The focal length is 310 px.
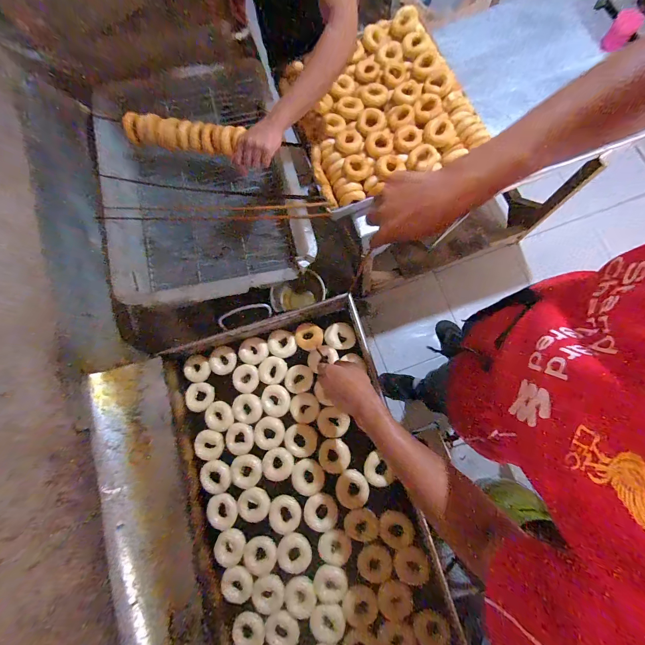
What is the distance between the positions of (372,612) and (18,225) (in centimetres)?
112.3

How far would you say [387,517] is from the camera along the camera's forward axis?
0.674m

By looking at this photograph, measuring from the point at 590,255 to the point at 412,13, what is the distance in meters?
1.394

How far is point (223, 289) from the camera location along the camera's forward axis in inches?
28.80

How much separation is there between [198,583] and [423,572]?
1.561 ft

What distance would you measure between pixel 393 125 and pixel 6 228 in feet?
3.036

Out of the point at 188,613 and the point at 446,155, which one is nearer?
the point at 188,613

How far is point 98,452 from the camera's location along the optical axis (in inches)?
24.12

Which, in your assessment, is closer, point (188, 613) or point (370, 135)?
point (188, 613)

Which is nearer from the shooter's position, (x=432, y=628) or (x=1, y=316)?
(x=1, y=316)

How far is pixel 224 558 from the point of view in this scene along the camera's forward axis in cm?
67.7

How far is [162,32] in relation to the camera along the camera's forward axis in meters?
0.831

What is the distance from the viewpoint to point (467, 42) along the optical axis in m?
0.938

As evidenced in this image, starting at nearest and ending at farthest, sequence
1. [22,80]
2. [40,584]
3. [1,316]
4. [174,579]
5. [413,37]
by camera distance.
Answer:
[40,584] < [1,316] < [174,579] < [22,80] < [413,37]

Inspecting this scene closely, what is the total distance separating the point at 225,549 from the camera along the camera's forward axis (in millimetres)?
682

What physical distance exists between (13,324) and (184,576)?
60.8cm

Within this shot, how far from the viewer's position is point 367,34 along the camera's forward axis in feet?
2.883

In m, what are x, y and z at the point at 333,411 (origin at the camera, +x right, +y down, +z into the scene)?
(0.026, 0.210, 0.724)

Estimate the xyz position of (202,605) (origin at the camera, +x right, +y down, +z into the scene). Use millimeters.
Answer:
(-250, 590, 639)

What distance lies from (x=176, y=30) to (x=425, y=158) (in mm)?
763

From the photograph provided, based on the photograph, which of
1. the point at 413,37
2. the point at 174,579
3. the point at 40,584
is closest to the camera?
the point at 40,584

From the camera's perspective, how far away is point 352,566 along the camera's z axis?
0.660 metres

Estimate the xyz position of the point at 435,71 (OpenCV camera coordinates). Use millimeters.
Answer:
(303, -672, 820)
